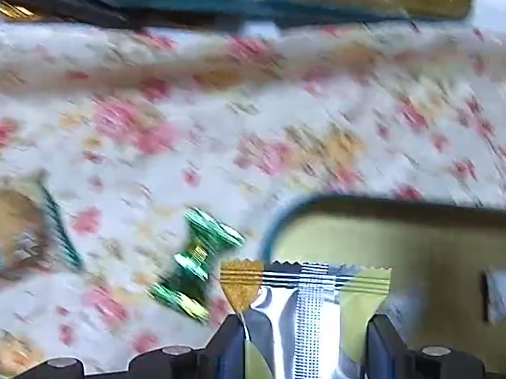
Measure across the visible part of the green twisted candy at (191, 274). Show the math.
Physical size ~ 5.8 cm
Edges: (175, 310), (217, 220)
Apparent size = sqrt((217 - 175)**2 + (310 - 220)**2) = 99 px
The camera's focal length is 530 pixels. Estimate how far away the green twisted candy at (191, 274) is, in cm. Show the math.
Depth = focal length * physical size / apparent size = 530 * 5.8 / 99 = 31.1 cm
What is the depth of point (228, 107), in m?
0.334
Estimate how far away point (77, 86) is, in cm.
29.7
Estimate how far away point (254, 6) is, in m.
0.324
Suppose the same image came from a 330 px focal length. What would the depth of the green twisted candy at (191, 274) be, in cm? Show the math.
Depth = focal length * physical size / apparent size = 330 * 5.8 / 99 = 19.3 cm
